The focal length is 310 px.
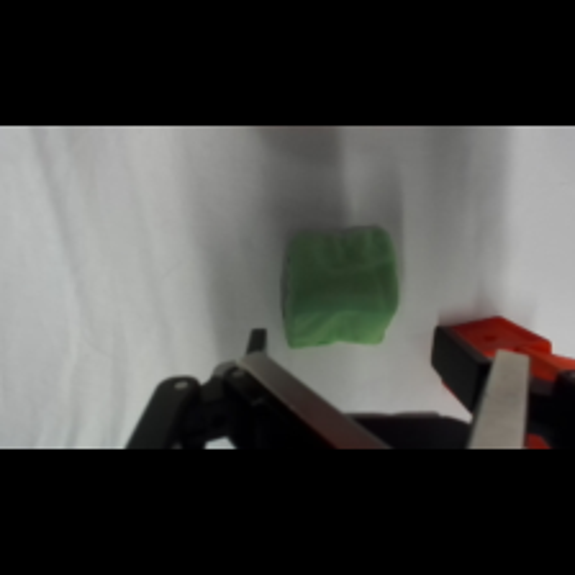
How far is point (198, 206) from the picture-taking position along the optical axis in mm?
239

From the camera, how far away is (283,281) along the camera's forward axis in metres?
0.257

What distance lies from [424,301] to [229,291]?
0.166 metres

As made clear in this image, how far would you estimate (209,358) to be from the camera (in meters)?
0.273

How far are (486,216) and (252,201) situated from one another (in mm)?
187

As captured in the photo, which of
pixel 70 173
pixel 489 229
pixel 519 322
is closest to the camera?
pixel 70 173

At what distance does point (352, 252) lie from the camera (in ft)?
0.773

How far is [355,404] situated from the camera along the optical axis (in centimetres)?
29.1

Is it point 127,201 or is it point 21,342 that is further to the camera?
point 21,342

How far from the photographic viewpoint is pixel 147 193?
0.772ft

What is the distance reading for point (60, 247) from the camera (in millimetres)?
243

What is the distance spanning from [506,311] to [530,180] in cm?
10.9

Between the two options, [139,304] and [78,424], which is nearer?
[139,304]

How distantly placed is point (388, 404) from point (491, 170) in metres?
0.216

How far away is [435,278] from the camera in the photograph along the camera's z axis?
261mm

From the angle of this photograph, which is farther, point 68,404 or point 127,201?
point 68,404

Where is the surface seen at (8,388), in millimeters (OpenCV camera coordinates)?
(-246, 86, 273)

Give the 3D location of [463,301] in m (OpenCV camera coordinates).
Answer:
(0.151, 0.009, 0.268)

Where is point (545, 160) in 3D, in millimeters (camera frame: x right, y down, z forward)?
(198, -101, 239)

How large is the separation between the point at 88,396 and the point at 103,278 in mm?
112

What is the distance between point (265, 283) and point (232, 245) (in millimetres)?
41

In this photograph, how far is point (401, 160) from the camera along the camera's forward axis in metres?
0.236

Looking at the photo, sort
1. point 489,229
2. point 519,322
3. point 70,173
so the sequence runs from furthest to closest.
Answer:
point 519,322
point 489,229
point 70,173
